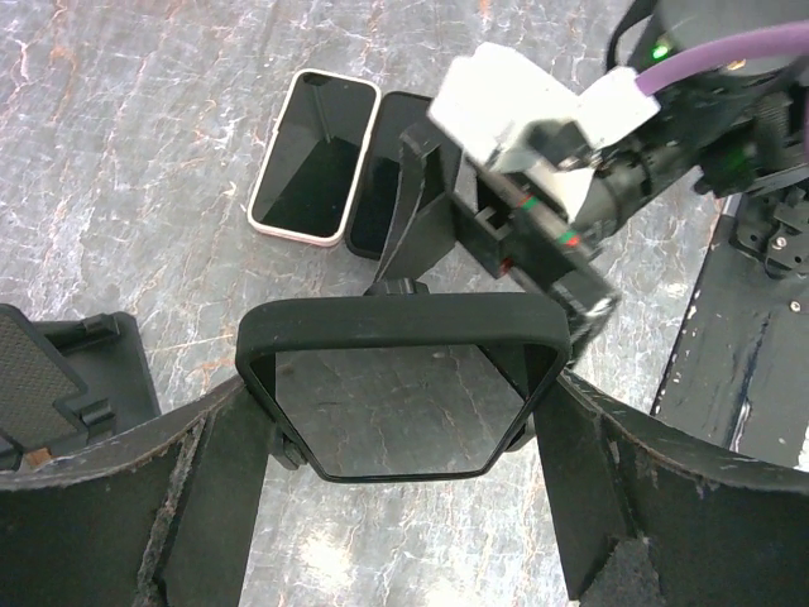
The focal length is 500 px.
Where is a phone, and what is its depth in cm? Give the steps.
Location: (301, 196)
Edges: (269, 144), (361, 169)
Size in pixels = √((361 − 269)² + (169 − 144)²) = 95 px
Actual size ≈ 7.7 cm
Distance from the camera = focal length × actual size / size in pixels = 500 × 7.7 / 95 = 40.5 cm
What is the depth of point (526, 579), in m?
0.338
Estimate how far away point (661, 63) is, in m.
0.161
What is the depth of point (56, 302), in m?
0.361
